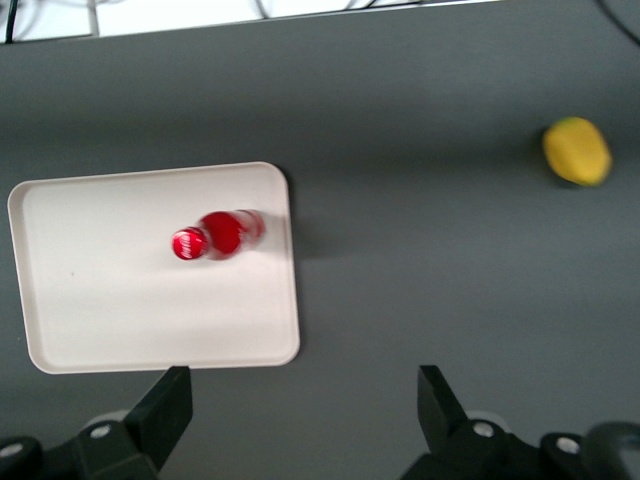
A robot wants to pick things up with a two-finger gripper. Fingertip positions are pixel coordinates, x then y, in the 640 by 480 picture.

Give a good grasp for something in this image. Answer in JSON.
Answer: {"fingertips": [[561, 117], [581, 189]]}

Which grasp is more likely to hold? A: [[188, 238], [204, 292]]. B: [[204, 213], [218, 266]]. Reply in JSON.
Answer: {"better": "B", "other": "finger_hits_object"}

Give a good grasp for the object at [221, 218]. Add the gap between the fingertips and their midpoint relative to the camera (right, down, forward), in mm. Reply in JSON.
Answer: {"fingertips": [[205, 212], [218, 268]], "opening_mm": 53, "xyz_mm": [-103, 0, 353]}

